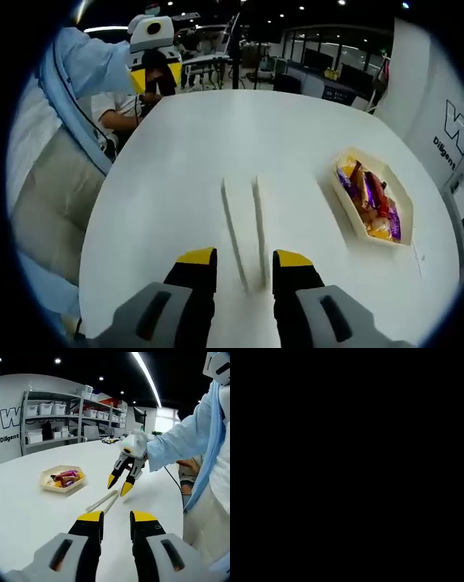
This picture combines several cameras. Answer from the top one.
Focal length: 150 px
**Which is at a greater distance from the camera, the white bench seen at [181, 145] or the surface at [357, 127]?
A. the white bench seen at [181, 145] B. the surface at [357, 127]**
B

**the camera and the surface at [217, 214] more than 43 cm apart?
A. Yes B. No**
B

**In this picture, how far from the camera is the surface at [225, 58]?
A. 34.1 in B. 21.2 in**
B

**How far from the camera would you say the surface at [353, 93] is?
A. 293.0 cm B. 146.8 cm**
B

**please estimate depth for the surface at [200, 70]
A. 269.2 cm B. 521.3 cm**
A

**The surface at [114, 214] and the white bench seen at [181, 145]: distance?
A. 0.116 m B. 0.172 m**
B

